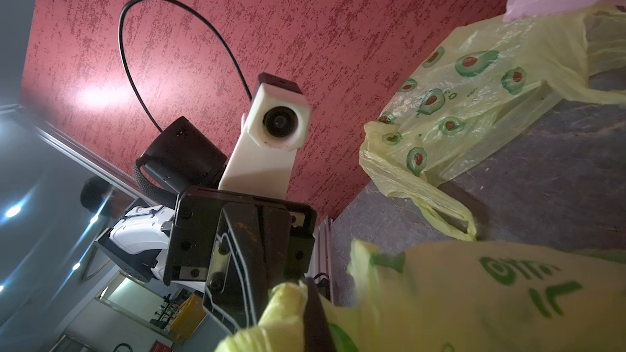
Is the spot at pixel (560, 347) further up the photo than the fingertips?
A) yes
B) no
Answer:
B
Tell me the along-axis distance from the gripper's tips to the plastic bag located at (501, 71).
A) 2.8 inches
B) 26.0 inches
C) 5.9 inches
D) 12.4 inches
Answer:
D
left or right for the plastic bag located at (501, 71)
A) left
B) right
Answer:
B
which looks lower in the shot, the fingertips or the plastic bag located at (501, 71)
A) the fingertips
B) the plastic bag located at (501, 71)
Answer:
A
